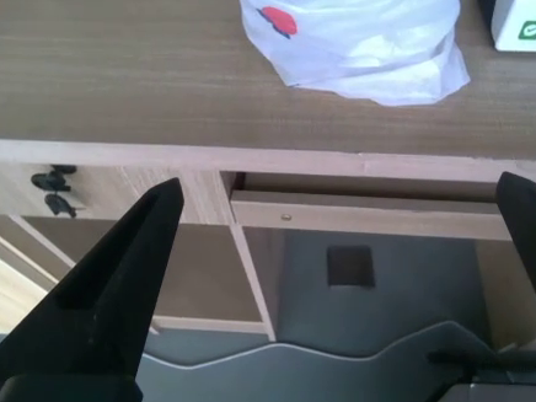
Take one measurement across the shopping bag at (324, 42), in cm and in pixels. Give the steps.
Real size ≈ 14.1 cm
Edges: (251, 42), (455, 42)
Size in the image = 455 - 251 = 204 px
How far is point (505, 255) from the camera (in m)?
0.741
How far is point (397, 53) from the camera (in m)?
0.261
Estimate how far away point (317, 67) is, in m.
0.277
